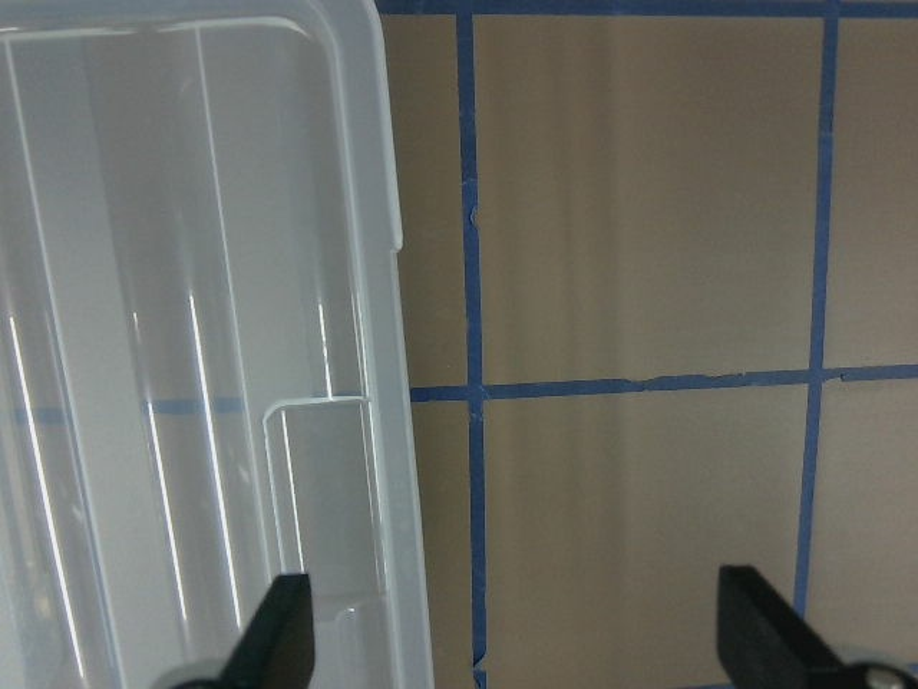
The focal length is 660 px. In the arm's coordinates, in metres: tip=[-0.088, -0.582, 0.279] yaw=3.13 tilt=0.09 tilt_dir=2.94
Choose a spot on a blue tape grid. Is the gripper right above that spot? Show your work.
Blue tape grid: pixel (474, 394)
Spot straight below the gripper: (444, 387)
Offset right in the picture ≈ 0.019 m
Offset up in the picture ≈ -0.005 m
Picture right, in the arm's axes = (cos(yaw), sin(yaw)) = (cos(3.13), sin(3.13)) = (-1.000, 0.012)
Picture up, in the arm's axes = (-sin(yaw), cos(yaw)) = (-0.012, -1.000)
Move = offset right × picture right + offset up × picture up = 0.019 × (-1.000, 0.012) + (-0.005) × (-0.012, -1.000) = (-0.019, 0.005) m
New position = tip + move = (-0.088, -0.582) + (-0.019, 0.005) = (-0.107, -0.577) m
Distance to move = √((-0.019)² + 0.005²) = 0.01965 m
Lined up (within 0.02 m)? 0.01965 < 0.02, so yes
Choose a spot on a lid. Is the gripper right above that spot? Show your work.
Lid: pixel (205, 422)
Spot straight below the gripper: (444, 387)
Offset right in the picture ≈ -0.154 m
Offset up in the picture ≈ -0.018 m
Picture right, in the arm's axes = (cos(yaw), sin(yaw)) = (cos(3.13), sin(3.13)) = (-1.000, 0.012)
Picture up, in the arm's axes = (-sin(yaw), cos(yaw)) = (-0.012, -1.000)
Move = offset right × picture right + offset up × picture up = -0.154 × (-1.000, 0.012) + (-0.018) × (-0.012, -1.000) = (0.154, 0.016) m
New position = tip + move = (-0.088, -0.582) + (0.154, 0.016) = (0.066, -0.566) m
Distance to move = √(0.154² + 0.016²) = 0.155 m
Lined up (within 0.02 m)? 0.155 ≥ 0.02, so no
